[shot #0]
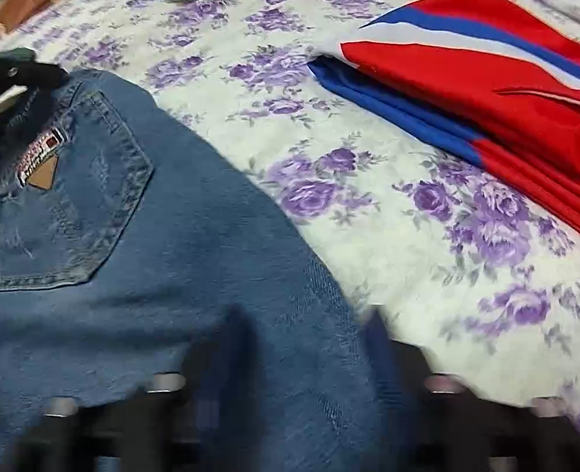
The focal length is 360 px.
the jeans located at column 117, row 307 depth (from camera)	0.128 m
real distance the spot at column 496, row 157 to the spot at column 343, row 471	0.152 m
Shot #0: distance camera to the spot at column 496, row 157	0.153 m
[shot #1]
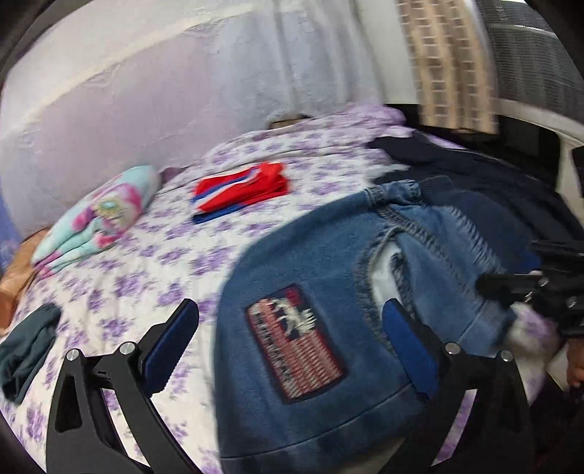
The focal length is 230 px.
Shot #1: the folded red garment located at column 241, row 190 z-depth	0.468 m
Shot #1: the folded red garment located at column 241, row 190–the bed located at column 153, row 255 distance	0.228 m
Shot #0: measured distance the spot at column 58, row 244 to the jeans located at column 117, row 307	0.056 m
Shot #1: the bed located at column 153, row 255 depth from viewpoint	0.348 m
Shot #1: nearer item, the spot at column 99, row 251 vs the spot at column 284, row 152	The spot at column 99, row 251
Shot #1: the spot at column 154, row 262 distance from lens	0.327 m
